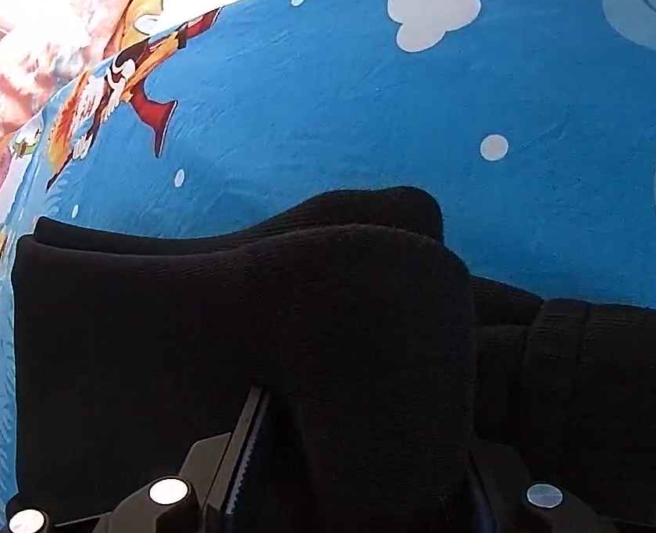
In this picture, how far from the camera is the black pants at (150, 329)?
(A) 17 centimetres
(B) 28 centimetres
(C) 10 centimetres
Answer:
A
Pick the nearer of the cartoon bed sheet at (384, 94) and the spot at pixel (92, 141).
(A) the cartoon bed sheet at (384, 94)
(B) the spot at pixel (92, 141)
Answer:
A
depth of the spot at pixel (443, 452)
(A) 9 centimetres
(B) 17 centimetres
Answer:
A
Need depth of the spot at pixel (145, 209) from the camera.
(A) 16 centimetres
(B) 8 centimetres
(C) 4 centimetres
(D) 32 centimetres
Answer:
D
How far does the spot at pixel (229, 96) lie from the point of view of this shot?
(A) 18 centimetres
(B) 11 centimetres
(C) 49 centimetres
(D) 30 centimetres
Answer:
D
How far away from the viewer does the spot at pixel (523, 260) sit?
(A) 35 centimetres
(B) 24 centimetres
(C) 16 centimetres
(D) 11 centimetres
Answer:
C
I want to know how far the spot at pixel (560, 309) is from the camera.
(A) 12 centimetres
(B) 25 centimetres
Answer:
A
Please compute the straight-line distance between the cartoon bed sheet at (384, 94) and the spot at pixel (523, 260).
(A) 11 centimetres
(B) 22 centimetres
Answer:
A
